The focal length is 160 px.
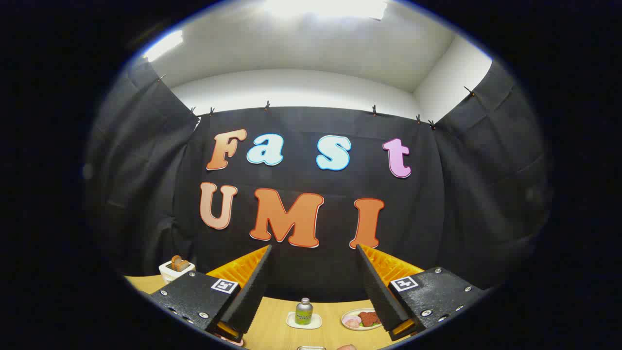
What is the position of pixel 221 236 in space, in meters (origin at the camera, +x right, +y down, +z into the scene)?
(-0.525, 0.351, 0.733)

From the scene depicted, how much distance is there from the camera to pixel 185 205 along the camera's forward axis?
0.78 metres

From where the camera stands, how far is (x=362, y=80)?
189.4 cm

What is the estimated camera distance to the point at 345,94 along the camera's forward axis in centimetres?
178.9

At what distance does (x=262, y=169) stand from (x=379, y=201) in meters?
0.63

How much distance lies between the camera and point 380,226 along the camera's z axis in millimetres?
699

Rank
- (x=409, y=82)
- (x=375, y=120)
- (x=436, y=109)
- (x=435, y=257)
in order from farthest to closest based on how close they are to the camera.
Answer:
(x=409, y=82), (x=436, y=109), (x=375, y=120), (x=435, y=257)

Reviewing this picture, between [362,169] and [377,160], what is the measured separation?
0.11 metres

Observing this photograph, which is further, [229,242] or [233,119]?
[233,119]

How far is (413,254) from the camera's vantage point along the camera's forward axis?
63.5 centimetres

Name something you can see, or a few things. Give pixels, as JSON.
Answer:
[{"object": "small plate", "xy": [360, 328]}, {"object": "white toaster", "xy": [176, 269]}, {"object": "wooden table", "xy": [277, 330]}]

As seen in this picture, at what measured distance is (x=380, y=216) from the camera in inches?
28.05

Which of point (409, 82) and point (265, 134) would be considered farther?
point (409, 82)

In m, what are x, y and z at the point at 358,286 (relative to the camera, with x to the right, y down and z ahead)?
(0.229, 0.629, 0.633)

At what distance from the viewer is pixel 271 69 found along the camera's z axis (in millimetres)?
1814

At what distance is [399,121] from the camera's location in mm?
911

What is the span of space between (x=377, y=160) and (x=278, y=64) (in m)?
2.30

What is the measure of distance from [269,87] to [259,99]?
0.29 metres
